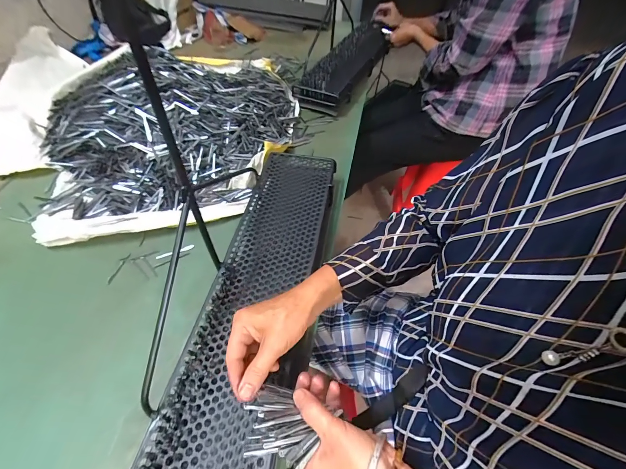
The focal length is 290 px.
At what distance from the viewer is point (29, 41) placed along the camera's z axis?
3.146ft

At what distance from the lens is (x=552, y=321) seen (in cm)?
21.5

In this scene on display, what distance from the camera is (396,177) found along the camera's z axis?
149.9cm

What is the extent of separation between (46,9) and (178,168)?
49.44 inches

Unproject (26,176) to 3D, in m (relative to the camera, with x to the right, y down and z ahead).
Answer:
(-0.655, -0.132, 0.667)

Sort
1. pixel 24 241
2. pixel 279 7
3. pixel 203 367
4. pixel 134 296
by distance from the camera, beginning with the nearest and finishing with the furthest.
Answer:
1. pixel 203 367
2. pixel 134 296
3. pixel 24 241
4. pixel 279 7

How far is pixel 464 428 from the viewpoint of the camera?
266 mm

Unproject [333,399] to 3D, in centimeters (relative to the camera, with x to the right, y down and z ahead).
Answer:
(2.2, 18.1, 32.0)

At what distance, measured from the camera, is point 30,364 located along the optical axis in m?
0.442

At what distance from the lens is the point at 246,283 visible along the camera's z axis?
0.447 metres

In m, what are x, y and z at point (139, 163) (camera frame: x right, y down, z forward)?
(-0.391, -0.160, 0.659)

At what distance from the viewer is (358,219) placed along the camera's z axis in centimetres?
150.2

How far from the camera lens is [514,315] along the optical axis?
0.240 m

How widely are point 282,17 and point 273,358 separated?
1.523m

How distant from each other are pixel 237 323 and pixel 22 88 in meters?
1.205

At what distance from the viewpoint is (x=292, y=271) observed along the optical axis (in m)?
0.468

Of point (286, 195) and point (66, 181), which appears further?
point (66, 181)

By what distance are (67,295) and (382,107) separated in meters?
1.122

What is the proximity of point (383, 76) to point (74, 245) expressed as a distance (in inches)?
88.79

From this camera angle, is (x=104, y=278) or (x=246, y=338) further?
(x=104, y=278)

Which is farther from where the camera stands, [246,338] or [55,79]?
[55,79]

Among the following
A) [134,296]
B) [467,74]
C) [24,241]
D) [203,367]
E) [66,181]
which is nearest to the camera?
[203,367]

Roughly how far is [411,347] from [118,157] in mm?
709
